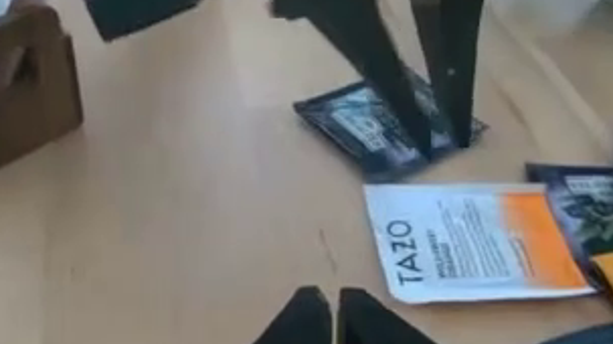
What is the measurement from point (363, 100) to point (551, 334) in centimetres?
15.2

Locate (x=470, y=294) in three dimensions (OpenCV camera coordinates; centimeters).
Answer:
(6.4, 4.8, 25.9)

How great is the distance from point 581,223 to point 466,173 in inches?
2.19

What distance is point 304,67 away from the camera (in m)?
0.37

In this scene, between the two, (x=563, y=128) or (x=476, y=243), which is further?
(x=563, y=128)

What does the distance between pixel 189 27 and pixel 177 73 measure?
0.05m

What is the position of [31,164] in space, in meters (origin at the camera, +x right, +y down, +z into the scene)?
(-0.125, -0.003, 0.291)

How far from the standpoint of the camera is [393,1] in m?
0.43

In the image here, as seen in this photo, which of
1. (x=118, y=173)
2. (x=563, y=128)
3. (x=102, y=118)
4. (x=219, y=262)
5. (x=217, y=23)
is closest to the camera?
(x=219, y=262)

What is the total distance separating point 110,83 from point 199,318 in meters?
0.15

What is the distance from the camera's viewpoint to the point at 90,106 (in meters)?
0.33

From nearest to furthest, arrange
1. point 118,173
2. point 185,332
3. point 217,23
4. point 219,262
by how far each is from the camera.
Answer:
point 185,332
point 219,262
point 118,173
point 217,23

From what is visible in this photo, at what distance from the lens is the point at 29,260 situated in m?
0.25

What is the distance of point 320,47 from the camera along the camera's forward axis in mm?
385

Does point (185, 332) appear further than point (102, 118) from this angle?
No

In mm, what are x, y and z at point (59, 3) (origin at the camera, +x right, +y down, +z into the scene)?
(-149, -101, 394)

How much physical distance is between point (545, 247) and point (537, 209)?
23 mm

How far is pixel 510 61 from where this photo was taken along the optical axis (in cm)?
39.5

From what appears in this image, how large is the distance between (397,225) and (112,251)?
0.393 feet

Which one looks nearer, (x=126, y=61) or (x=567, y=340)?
(x=567, y=340)

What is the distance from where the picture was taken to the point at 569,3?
0.46 meters

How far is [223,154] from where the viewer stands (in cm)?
30.9

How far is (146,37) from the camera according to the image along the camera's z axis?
14.80 inches
